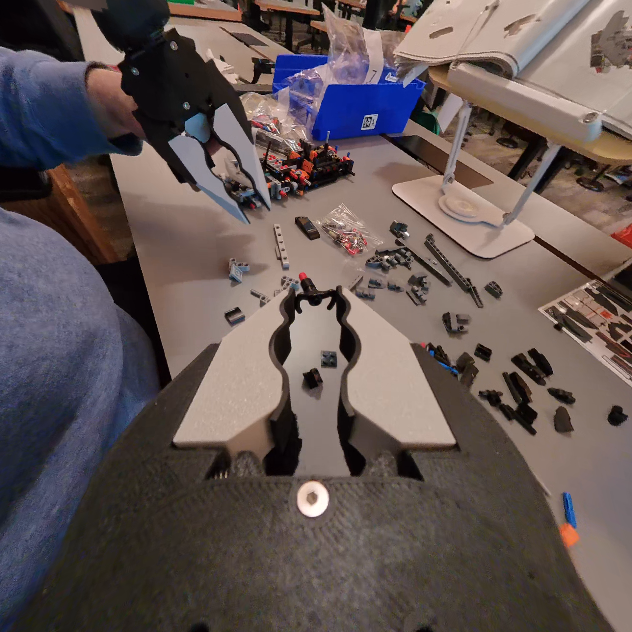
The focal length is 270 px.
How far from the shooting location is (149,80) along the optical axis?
23.2 centimetres

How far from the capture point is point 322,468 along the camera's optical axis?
210 millimetres

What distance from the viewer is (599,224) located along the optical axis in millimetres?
2180

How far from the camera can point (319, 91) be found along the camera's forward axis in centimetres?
52.1

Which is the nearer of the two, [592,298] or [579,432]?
[579,432]

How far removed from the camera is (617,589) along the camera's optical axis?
0.187m

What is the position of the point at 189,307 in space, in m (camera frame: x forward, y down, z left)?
(0.285, -0.009, 0.137)

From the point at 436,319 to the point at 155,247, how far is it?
35.8 centimetres

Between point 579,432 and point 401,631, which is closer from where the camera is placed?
point 401,631

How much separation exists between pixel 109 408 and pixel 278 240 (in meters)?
0.256

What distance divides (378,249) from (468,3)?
1.246ft

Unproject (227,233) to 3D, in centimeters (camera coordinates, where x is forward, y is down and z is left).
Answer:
(36.5, -11.3, 12.2)

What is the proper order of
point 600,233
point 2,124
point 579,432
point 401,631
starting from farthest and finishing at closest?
point 600,233 > point 2,124 > point 579,432 > point 401,631

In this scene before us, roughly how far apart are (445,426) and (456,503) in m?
0.020

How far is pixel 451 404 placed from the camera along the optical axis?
2.84 inches

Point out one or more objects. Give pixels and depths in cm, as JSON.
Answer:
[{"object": "red-tipped pin", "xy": [310, 293], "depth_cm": 15.0}, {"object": "beam", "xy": [280, 245], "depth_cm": 35.3}, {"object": "blue sleeve", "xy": [51, 109], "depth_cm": 28.0}, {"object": "sticker sheet", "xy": [598, 318], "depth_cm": 35.7}, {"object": "booklet stand", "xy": [461, 212], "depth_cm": 45.8}, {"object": "blue bin", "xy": [359, 102], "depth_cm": 56.6}]

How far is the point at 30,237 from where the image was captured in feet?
0.628

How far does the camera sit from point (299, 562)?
4.2 centimetres
